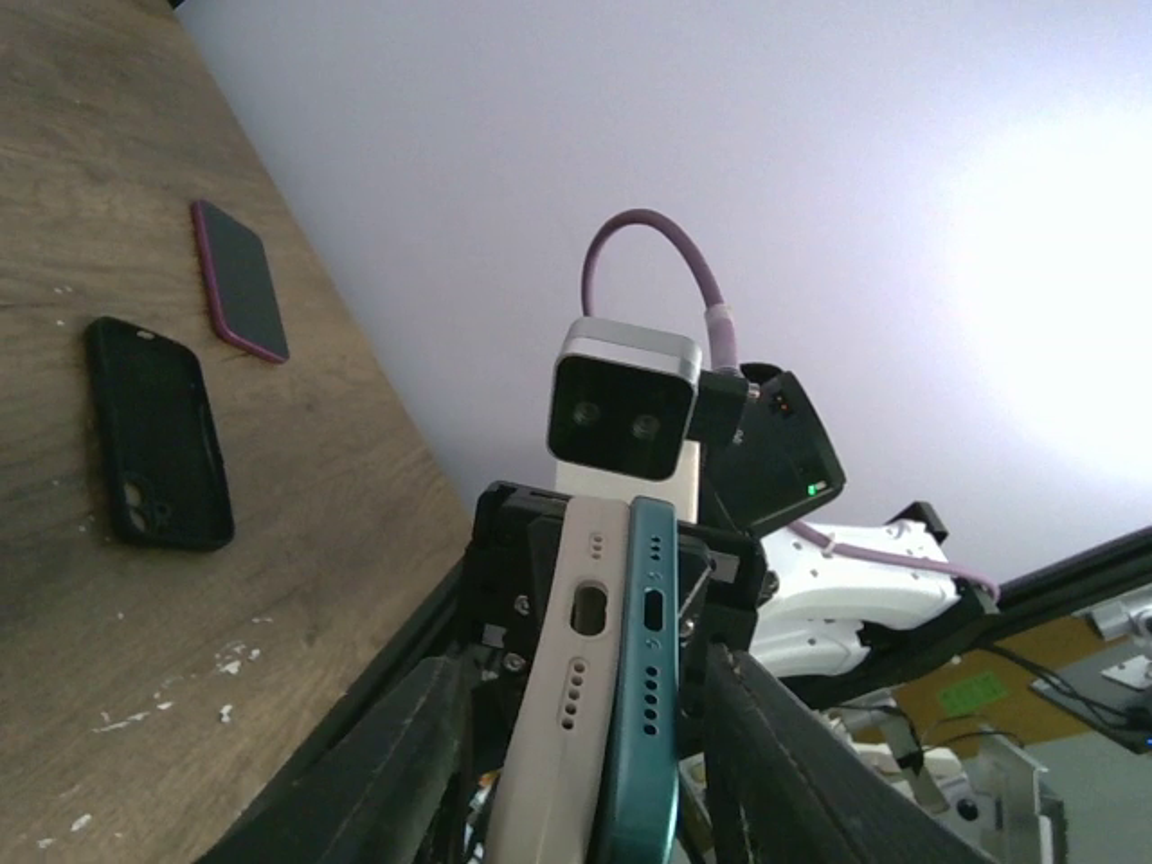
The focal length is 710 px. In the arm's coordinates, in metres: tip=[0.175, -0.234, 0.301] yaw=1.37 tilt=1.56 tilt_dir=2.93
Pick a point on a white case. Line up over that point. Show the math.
White case: pixel (549, 782)
Where the gripper would land: (587, 695)
Gap right in the picture ≈ -0.001 m
Gap up in the picture ≈ -0.012 m
Picture right, in the arm's axes = (cos(yaw), sin(yaw)) = (cos(1.37), sin(1.37)) = (0.199, 0.980)
Picture up, in the arm's axes = (-sin(yaw), cos(yaw)) = (-0.980, 0.199)
Move = gap right × picture right + gap up × picture up = -0.001 × (0.199, 0.980) + (-0.012) × (-0.980, 0.199) = (0.012, -0.003) m
Target = tip + move = (0.175, -0.234) + (0.012, -0.003) = (0.187, -0.237) m
Length of the move = √(0.012² + (-0.003)²) = 0.012 m
Already lined up (within 0.02 m)? 0.012 < 0.02, so yes
